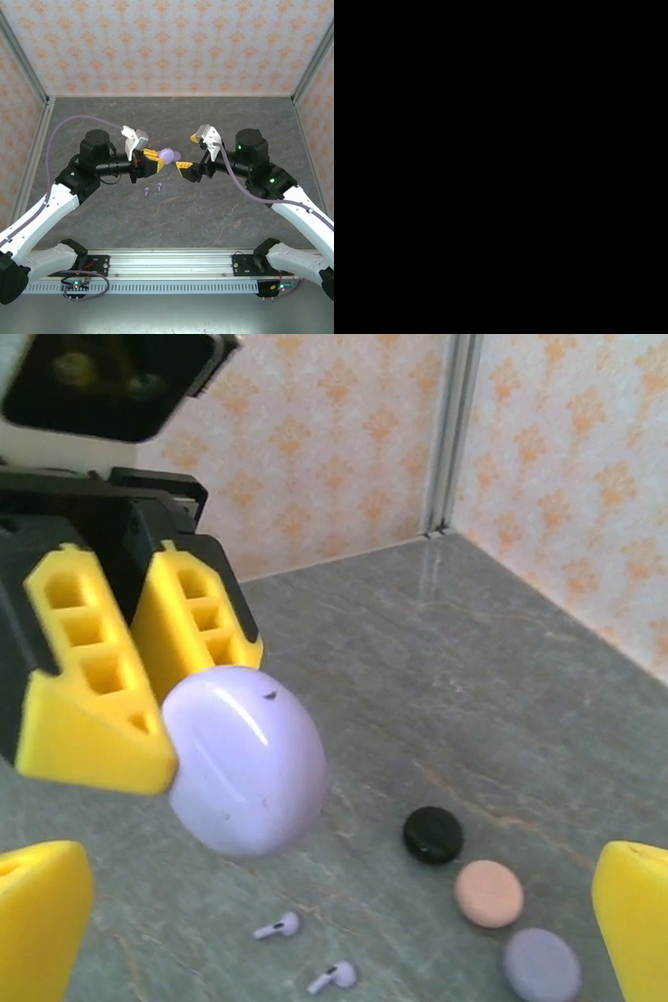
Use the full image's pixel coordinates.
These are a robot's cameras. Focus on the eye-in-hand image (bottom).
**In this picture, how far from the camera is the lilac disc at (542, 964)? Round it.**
Approximately 0.36 meters

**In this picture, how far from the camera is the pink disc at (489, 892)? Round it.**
Approximately 0.40 meters

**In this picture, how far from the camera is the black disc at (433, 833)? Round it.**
Approximately 0.44 meters

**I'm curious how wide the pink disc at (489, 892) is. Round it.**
Approximately 0.05 meters

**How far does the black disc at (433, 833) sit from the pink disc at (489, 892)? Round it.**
Approximately 0.06 meters

